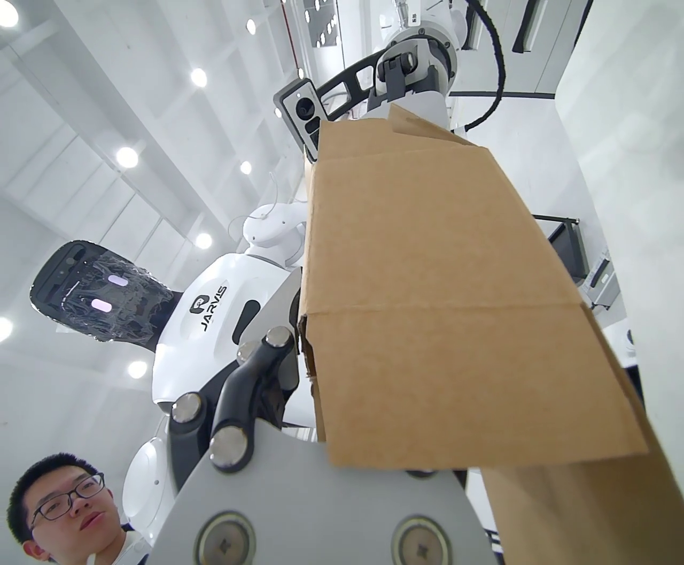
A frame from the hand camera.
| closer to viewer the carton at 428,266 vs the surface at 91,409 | The carton at 428,266. |
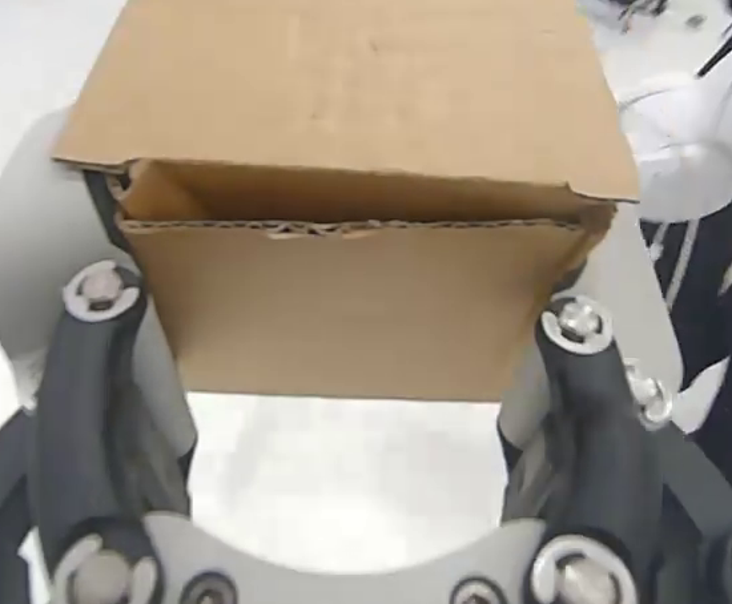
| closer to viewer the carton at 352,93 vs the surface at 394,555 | The carton at 352,93. |
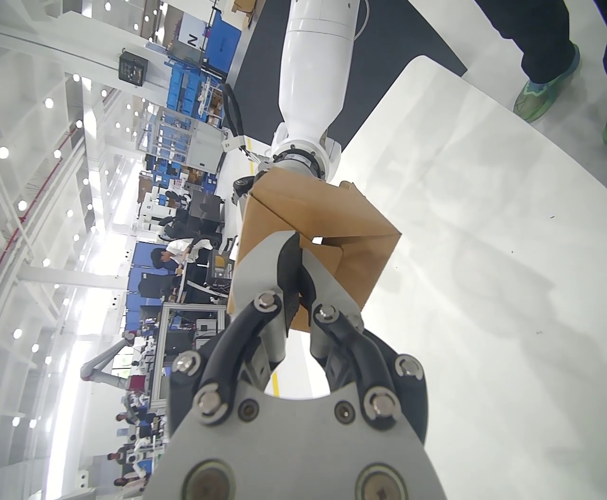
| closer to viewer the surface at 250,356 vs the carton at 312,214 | The surface at 250,356. |
